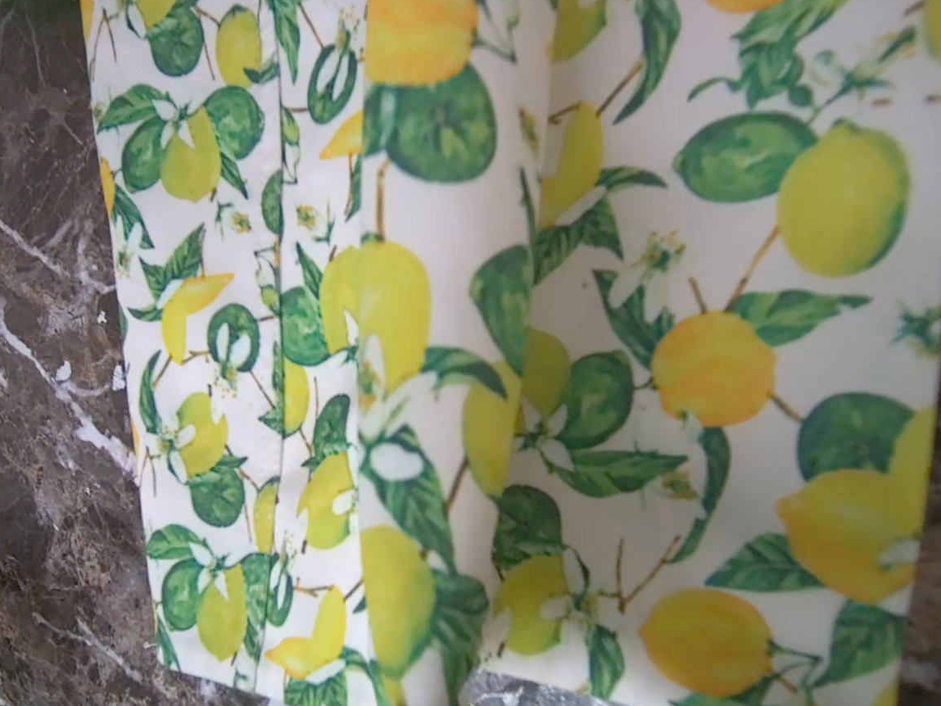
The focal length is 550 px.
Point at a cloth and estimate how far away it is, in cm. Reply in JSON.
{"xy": [574, 292], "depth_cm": 12.7}
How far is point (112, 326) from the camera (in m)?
0.223
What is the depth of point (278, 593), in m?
0.181
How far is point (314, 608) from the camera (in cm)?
17.4
